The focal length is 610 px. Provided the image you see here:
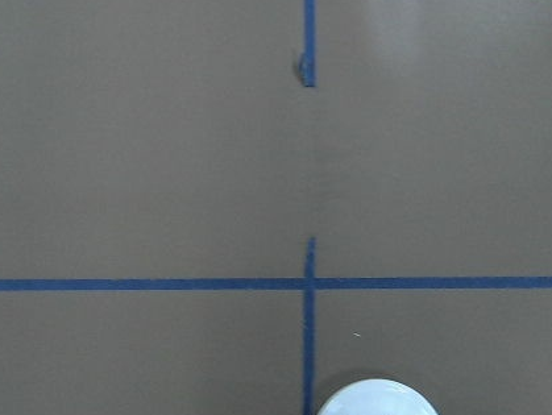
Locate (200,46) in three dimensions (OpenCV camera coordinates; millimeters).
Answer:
(-67, -143, 546)

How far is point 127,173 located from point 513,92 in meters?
0.344

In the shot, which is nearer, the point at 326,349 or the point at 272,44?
the point at 326,349

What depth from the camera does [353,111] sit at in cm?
53.9

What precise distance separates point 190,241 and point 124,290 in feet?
0.223

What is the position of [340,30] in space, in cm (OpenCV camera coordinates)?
(5.7, -15.8, 55.2)

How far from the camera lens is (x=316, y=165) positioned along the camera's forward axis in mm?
529

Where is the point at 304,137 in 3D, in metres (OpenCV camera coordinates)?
(0.025, -0.060, 0.533)

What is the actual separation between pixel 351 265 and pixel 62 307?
24.2 centimetres

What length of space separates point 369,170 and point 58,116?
0.900 feet

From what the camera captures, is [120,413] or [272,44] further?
[272,44]

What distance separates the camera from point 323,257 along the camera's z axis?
51.5cm

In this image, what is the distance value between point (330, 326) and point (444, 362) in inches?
3.86

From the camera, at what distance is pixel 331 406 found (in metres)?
0.481

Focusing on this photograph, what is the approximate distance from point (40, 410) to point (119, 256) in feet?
0.455

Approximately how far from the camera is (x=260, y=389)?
0.495 meters

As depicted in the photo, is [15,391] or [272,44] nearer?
[15,391]

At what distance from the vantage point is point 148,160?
52.7 centimetres

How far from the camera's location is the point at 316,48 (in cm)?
54.8

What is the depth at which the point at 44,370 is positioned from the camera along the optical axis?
0.493 metres

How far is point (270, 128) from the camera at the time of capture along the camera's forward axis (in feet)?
1.752
